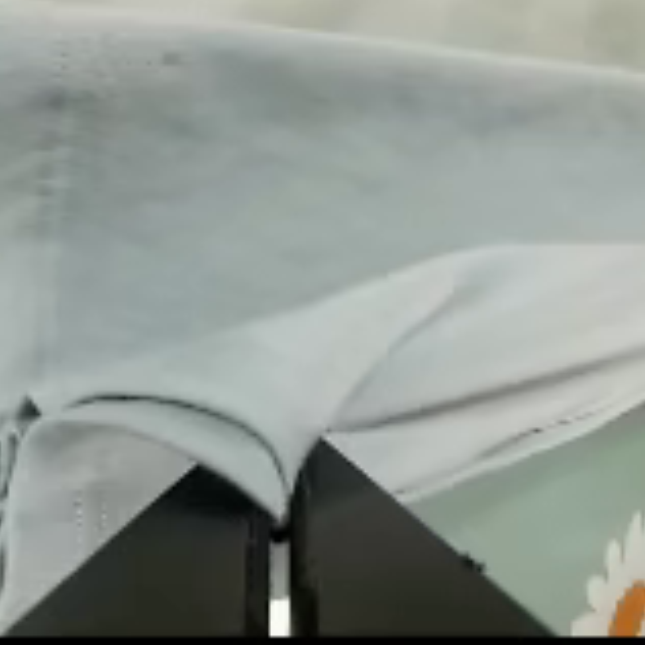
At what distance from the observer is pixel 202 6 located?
0.24m

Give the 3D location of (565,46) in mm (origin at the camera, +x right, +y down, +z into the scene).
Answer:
(86, -98, 349)

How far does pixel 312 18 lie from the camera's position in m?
0.27

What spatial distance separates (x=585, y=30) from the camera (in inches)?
14.00

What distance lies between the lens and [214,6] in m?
0.24

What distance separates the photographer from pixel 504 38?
0.33m

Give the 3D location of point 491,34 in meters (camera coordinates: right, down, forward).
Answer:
(0.055, -0.094, 0.320)

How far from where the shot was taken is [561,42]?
0.35 meters

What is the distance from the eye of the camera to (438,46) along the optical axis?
0.30 m

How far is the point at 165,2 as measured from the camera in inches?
9.18

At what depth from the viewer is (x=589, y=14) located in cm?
35.6
